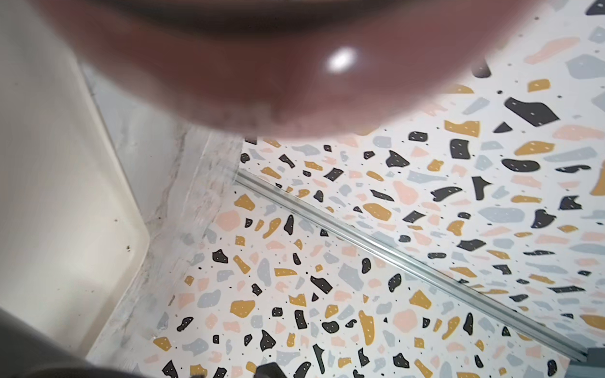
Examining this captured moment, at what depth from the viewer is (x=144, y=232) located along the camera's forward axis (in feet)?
0.858

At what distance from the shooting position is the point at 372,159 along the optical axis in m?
0.641

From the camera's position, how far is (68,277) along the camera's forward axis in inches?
7.19

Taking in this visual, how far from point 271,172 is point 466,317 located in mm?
612

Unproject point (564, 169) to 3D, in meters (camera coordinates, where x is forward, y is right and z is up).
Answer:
(0.522, 0.339, 0.021)

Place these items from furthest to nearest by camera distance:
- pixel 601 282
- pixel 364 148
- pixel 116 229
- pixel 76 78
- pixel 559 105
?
1. pixel 601 282
2. pixel 364 148
3. pixel 559 105
4. pixel 116 229
5. pixel 76 78

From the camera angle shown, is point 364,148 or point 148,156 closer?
point 148,156

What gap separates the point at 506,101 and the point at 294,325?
1.924 feet

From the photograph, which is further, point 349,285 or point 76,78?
point 349,285

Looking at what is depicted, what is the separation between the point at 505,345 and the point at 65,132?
1.085 m

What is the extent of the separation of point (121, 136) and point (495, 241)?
0.721 meters

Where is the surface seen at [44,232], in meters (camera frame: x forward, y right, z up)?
(0.141, -0.131, -0.020)

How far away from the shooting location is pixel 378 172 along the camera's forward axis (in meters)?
0.668

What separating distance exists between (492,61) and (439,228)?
385 mm

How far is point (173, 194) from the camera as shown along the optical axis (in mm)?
344

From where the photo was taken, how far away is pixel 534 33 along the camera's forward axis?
393mm

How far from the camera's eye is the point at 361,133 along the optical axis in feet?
1.945

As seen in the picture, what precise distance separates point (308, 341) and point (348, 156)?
43.0 centimetres

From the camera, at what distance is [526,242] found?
68.2 cm

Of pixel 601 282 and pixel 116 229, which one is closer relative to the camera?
pixel 116 229

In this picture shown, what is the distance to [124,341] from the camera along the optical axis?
1.324 ft

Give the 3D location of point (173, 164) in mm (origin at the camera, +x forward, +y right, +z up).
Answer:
(303, -128, 22)

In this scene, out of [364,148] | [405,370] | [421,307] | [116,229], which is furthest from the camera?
[421,307]
